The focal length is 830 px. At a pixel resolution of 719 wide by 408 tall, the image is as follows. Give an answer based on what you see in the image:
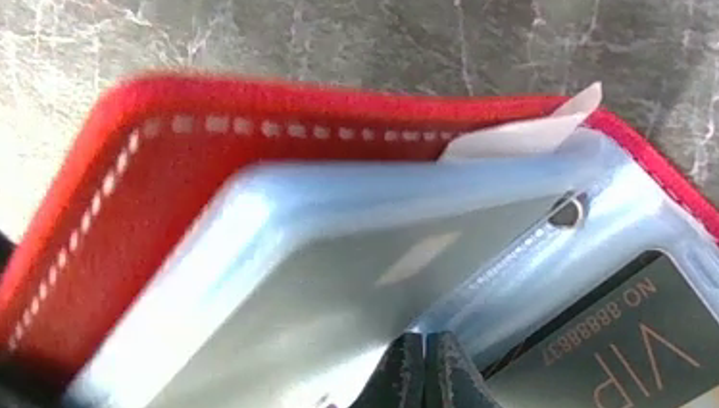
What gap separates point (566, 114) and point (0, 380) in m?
0.079

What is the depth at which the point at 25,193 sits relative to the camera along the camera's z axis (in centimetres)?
19.1

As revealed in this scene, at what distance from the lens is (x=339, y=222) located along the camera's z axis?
88 mm

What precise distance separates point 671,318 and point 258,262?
2.62 inches

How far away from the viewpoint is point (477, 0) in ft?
0.404

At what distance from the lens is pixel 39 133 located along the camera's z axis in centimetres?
18.1

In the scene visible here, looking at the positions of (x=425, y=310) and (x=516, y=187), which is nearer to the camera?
(x=516, y=187)

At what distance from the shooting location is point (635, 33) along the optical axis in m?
0.114

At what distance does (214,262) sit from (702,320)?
0.239 feet

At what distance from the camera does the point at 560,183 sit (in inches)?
4.52

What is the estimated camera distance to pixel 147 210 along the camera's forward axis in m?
0.078

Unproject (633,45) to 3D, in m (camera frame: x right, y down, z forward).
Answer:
(0.039, -0.022, 0.115)

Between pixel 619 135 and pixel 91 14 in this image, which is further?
pixel 91 14

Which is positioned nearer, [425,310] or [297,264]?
[297,264]

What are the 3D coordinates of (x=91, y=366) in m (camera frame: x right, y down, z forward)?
(-0.030, 0.019, 0.096)

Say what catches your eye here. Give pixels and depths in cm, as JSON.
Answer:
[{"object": "lifted pale sleeve", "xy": [295, 299], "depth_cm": 9.7}, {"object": "dark VIP card", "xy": [671, 376], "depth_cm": 12.0}]

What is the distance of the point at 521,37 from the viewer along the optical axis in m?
0.122
